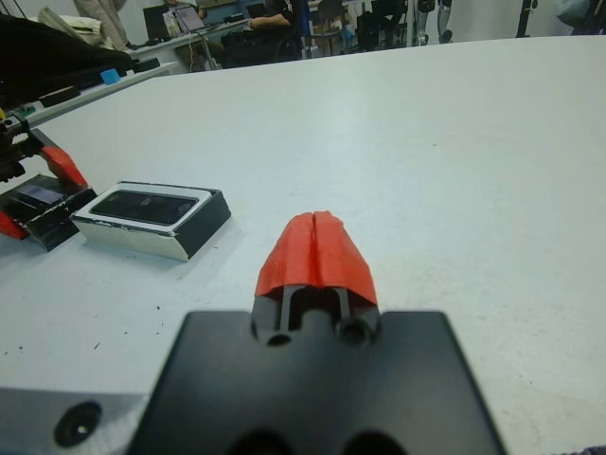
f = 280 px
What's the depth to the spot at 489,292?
Approx. 12.5 centimetres
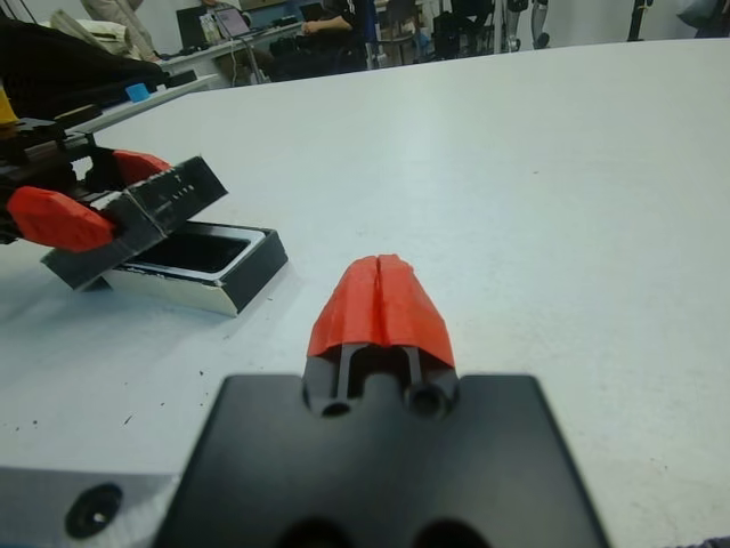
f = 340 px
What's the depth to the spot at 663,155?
Approx. 21.7 centimetres
